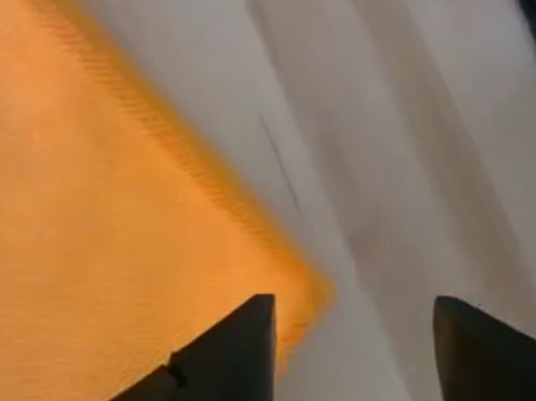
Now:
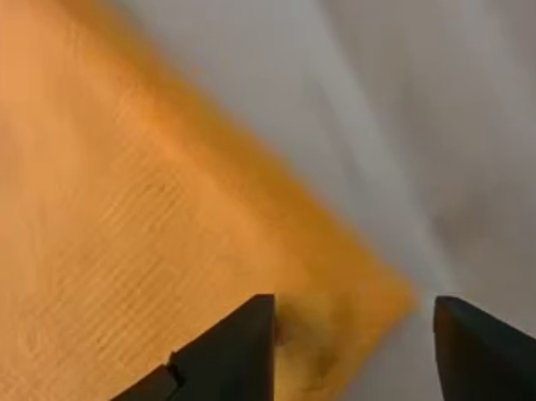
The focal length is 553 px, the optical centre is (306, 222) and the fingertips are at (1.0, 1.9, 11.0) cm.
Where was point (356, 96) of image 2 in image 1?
[296, 137]
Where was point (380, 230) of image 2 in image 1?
[313, 243]
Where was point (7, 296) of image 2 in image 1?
[24, 287]
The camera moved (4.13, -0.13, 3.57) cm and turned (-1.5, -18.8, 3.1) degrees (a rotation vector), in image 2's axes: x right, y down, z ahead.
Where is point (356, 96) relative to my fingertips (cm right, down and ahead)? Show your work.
Same point in image 1: (296, 137)
Lens distortion: small
Without the rotation = (296, 137) rotated by (1.5, 18.8, -3.1) degrees = (478, 113)
Parallax in x = 478 - 356 = 122 px
Pixels from centre = 478 - 306 = 172 px
Depth = (focal length · move right - pixels from centre · move ahead) / parallax = (553 · 4.13 - 172 · 3.57) / 122 = (2283.89 - 614.04) / 122 = 1669.85 / 122 = 13.7 cm
Right of the camera = (x - centre x) · depth / focal length = (356 - 306) · 13.7 / 553 = 1.2 cm
Down from the camera = (y - centre y) · depth / focal length = (96 - 222) · 13.7 / 553 = -3.1 cm
Offset = (right, down, depth) - fingertips = (1.2, -3.1, 13.7) - (1.0, 1.9, 11.0) = (0.2, -5.0, 2.7) cm
Between the fingers? no
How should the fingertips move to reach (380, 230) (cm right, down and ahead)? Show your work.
Same point in image 1: (313, 243)
Lens distortion: small
Without the rotation = (313, 243) rotated by (1.5, 18.8, -3.1) degrees = (503, 224)
Parallax in x = 503 - 380 = 123 px
Pixels from centre = 503 - 306 = 197 px
Depth = (focal length · move right - pixels from centre · move ahead) / parallax = (553 · 4.13 - 197 · 3.57) / 123 = (2283.89 - 703.29) / 123 = 1580.6 / 123 = 12.9 cm
Right of the camera = (x - centre x) · depth / focal length = (380 - 306) · 12.9 / 553 = 1.7 cm
Down from the camera = (y - centre y) · depth / focal length = (230 - 222) · 12.9 / 553 = 0.2 cm
Offset = (right, down, depth) - fingertips = (1.7, 0.2, 12.9) - (1.0, 1.9, 11.0) = (0.7, -1.7, 1.9) cm
Between the fingers? no
